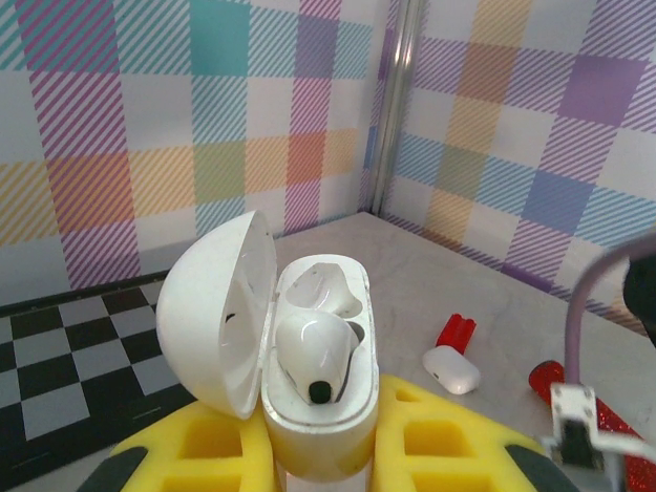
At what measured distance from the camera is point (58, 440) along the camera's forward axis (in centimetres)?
29.2

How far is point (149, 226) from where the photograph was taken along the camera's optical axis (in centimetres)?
54.8

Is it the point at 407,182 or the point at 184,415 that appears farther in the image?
the point at 407,182

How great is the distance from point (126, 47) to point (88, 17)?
44 mm

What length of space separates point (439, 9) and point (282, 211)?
45.3 centimetres

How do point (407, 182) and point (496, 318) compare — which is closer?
point (496, 318)

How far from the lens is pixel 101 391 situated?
0.33m

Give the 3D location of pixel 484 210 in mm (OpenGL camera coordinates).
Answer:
(290, 66, -768)

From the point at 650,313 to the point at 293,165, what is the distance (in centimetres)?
58.3

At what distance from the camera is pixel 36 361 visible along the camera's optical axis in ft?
1.13

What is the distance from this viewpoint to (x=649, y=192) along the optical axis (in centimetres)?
59.5

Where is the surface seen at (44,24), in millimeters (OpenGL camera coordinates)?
(-274, 214, -391)

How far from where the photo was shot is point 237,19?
0.53 meters

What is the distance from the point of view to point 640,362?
1.694ft

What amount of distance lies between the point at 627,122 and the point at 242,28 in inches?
21.87

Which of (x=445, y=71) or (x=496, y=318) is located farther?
(x=445, y=71)

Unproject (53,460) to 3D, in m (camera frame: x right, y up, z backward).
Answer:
(-0.203, -0.158, -0.297)

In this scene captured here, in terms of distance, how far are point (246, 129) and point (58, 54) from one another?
25.1 centimetres

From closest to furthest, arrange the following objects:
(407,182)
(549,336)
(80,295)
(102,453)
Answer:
(102,453)
(80,295)
(549,336)
(407,182)

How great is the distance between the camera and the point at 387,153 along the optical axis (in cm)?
85.1

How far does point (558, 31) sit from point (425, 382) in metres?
0.56

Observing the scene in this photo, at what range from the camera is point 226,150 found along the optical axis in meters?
0.59

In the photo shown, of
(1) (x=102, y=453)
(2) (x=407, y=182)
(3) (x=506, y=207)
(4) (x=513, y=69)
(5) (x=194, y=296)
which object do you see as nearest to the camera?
(5) (x=194, y=296)
